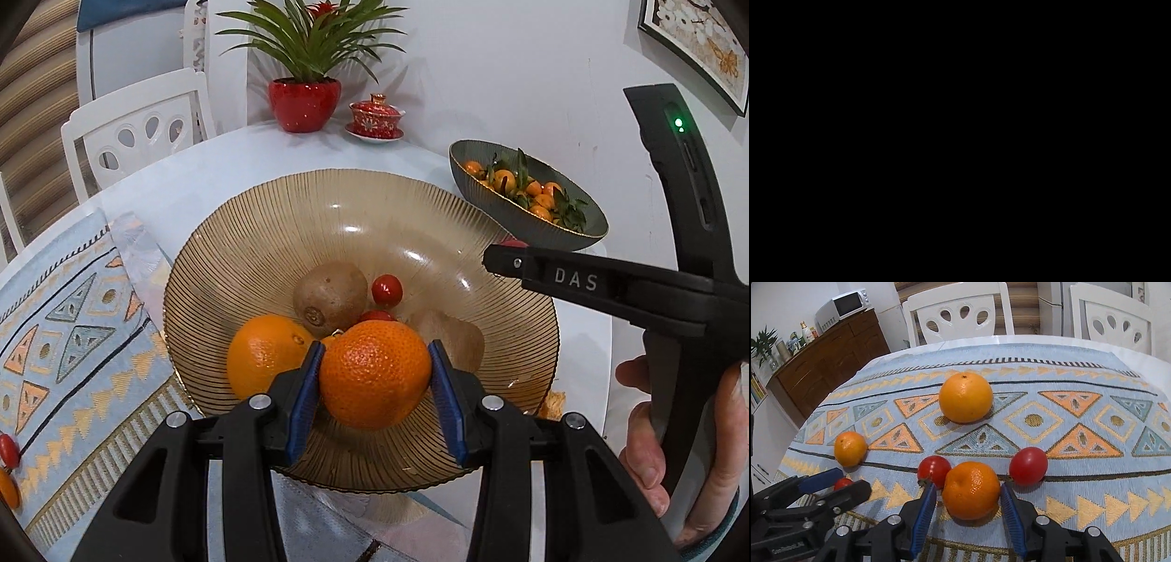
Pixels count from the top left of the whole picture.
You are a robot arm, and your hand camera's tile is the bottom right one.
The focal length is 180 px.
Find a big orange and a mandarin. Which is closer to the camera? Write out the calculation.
Big orange: at (965, 397), depth ≈ 16.5 cm
Mandarin: at (971, 490), depth ≈ 11.1 cm
Compare the depths: 11.1 < 16.5
Answer: mandarin
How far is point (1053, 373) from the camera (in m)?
0.21
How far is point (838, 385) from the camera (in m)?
1.06
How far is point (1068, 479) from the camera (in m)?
0.13
